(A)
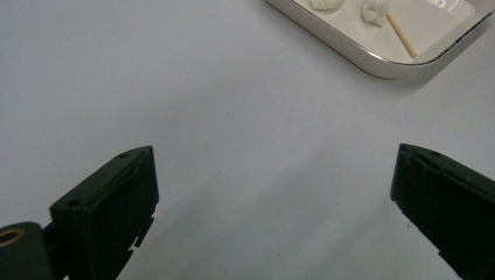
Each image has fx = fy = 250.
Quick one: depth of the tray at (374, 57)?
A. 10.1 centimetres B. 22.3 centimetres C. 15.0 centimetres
C

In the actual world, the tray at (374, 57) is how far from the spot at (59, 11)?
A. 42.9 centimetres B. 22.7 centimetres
B

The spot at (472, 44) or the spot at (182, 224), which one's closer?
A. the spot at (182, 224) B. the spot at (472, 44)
A

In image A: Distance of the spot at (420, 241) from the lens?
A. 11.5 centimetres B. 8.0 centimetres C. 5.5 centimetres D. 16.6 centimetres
A

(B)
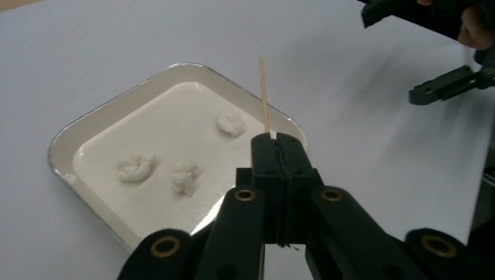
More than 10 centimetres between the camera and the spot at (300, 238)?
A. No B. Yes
A

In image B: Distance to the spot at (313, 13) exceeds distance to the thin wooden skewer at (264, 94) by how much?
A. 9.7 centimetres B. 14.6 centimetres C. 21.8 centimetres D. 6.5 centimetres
B

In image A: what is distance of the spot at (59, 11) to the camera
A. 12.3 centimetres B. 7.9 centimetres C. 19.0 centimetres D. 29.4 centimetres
C

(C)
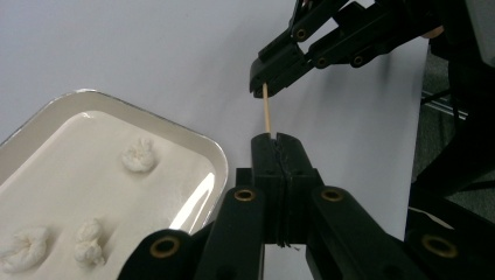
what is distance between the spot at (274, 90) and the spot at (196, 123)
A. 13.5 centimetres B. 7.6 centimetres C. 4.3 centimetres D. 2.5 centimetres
B

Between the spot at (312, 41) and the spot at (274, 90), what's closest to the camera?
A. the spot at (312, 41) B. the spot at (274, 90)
B

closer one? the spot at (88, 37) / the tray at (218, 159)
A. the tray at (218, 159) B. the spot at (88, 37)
A

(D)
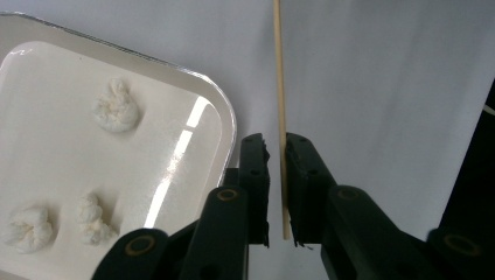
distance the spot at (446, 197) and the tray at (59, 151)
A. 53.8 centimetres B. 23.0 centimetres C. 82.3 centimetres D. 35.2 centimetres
B

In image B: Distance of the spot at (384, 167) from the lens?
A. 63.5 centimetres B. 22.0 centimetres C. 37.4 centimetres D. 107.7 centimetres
B

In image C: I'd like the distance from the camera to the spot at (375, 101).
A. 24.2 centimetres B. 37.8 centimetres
A

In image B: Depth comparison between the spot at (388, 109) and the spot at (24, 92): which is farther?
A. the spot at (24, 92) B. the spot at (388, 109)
B

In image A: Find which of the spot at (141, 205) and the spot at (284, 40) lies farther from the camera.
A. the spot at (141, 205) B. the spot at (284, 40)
B

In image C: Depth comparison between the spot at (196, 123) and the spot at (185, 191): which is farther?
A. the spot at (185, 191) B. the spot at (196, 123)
B

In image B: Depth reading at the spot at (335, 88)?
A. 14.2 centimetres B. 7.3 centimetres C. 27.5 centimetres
C

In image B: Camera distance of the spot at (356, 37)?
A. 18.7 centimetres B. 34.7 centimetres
B

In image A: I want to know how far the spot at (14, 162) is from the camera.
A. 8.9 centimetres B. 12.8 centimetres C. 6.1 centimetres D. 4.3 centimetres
B

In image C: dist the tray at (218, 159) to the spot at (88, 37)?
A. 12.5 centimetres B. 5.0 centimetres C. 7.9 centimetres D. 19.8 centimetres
D

